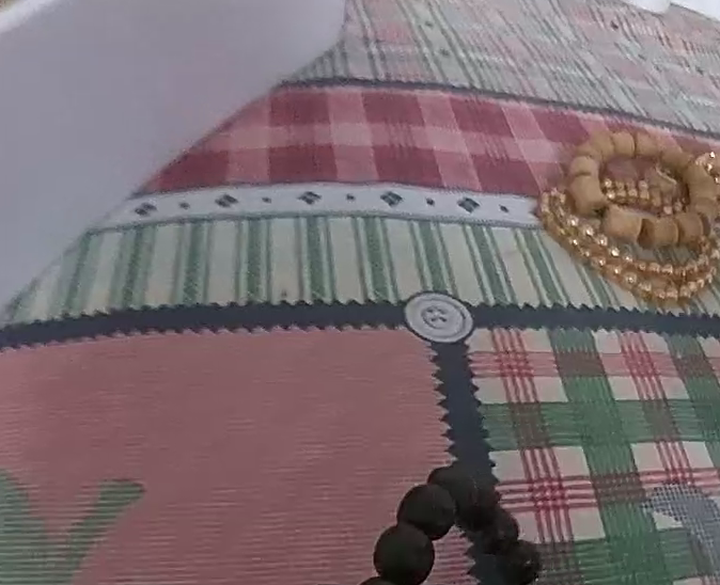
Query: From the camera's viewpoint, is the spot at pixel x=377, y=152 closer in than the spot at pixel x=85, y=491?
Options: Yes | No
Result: No
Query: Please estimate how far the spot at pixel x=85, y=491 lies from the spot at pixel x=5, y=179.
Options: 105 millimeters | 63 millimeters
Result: 105 millimeters
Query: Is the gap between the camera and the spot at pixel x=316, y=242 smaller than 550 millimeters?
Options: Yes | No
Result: Yes
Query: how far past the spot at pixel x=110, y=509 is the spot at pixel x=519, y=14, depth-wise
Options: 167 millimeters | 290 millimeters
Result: 290 millimeters
